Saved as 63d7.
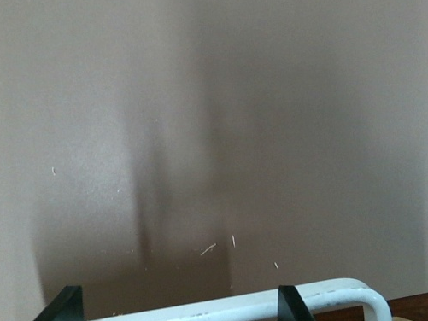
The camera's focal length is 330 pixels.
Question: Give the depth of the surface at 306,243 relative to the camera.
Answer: Approximately 30.6 centimetres.

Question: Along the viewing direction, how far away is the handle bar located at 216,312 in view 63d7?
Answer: Approximately 15.0 centimetres.

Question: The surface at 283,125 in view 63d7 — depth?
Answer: Approximately 29.4 centimetres.

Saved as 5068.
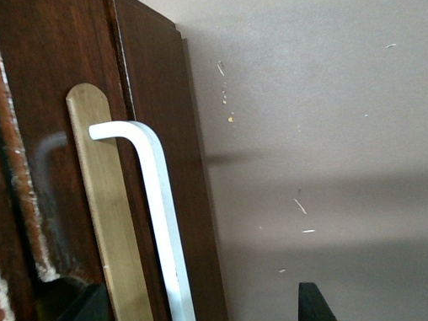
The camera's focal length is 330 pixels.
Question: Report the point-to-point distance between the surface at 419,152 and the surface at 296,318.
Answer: Approximately 18.4 centimetres.

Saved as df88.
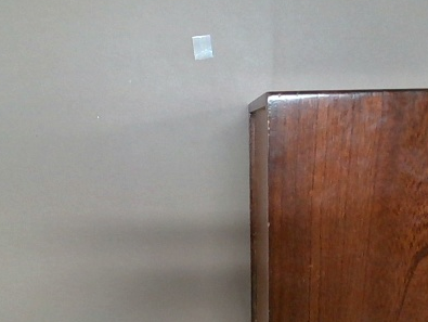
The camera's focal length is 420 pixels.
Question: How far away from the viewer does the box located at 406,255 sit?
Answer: Approximately 36.4 centimetres.

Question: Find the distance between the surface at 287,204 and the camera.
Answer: Approximately 36.0 centimetres.

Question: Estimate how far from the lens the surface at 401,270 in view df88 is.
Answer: Approximately 36.5 centimetres.

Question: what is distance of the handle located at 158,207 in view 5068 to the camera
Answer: Approximately 15.6 centimetres.

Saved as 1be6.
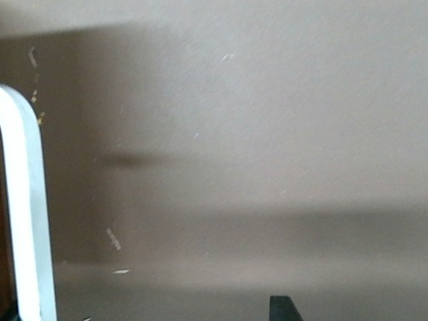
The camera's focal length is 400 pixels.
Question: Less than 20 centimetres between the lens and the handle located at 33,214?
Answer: Yep.

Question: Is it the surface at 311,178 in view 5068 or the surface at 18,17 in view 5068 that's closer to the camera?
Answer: The surface at 18,17 in view 5068.

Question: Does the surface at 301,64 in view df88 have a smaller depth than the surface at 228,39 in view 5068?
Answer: Nope.

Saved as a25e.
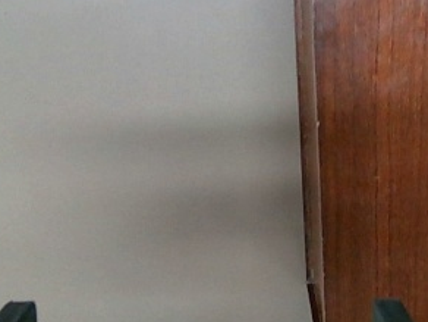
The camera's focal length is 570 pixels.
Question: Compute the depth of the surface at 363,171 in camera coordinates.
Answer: Approximately 36.6 centimetres.

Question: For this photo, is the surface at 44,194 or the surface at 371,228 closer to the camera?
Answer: The surface at 371,228.

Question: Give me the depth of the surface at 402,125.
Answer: Approximately 35.5 centimetres.

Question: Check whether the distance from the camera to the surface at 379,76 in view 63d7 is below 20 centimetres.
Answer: Nope.

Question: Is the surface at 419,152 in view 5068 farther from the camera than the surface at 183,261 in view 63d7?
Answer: Nope.

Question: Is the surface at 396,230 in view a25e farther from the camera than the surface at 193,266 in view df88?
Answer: Nope.

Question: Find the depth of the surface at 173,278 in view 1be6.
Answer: Approximately 27.5 centimetres.

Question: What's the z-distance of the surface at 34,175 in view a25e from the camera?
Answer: Approximately 60.7 centimetres.

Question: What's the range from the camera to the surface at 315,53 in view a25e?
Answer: Approximately 34.6 centimetres.

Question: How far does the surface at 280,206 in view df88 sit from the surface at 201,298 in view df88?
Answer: Approximately 27.9 centimetres.

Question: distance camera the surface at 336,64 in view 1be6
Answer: Approximately 25.4 centimetres.

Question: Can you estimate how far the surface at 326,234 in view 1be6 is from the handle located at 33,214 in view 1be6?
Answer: Approximately 19.6 centimetres.

